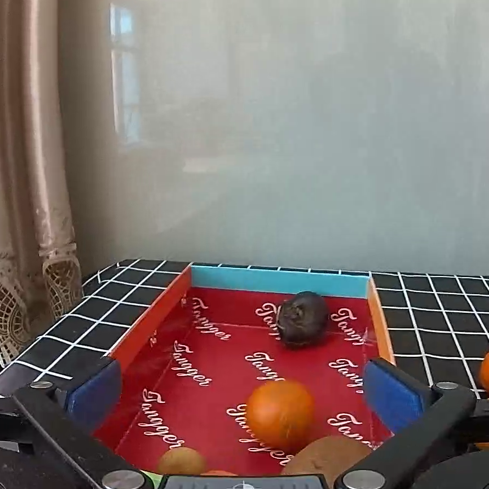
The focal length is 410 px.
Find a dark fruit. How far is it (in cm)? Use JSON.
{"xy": [303, 316], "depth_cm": 34.7}
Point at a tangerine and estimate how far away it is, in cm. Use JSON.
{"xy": [279, 416], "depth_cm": 22.5}
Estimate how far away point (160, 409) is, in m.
0.275
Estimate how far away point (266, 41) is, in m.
0.491
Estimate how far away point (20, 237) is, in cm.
53.6
